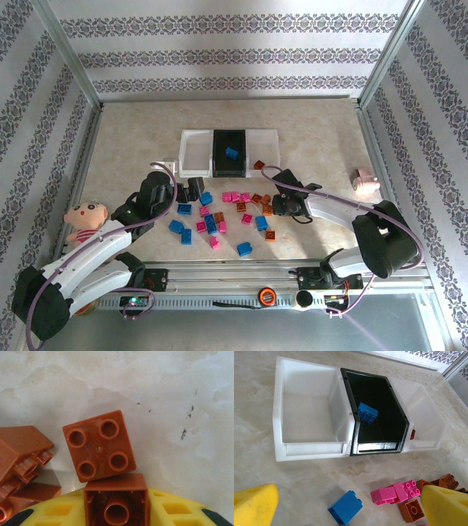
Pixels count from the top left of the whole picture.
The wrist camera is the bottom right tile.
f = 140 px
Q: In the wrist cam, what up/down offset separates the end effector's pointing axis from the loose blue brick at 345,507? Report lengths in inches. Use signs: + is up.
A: -4.3
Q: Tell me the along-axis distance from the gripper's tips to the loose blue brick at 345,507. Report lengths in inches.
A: 3.0
